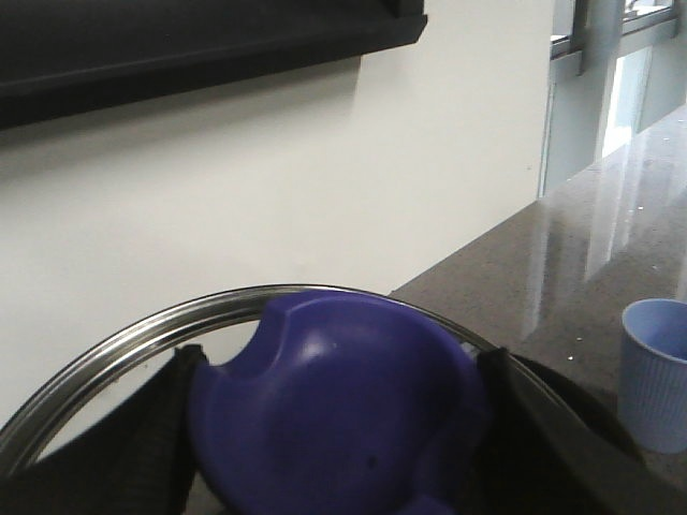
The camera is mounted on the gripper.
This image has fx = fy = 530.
Depth check: is point (x=553, y=244) in front of point (x=216, y=100) from the camera's point of view? -> nope
how far away is point (x=28, y=32) from the camera in this shot -> roughly 262 mm
what depth is point (x=105, y=328) at -> roughly 400 mm
Okay, point (x=89, y=106) versus point (x=656, y=466): which one's closer to the camera? -> point (x=89, y=106)
How far does point (x=91, y=288) lie from the point of view of this shot? -> roughly 381 mm
What is the true 3D distance from point (x=91, y=288) to point (x=105, y=328)? -> roughly 37 mm
Point (x=553, y=244) to point (x=216, y=100), how far? -> roughly 525 mm
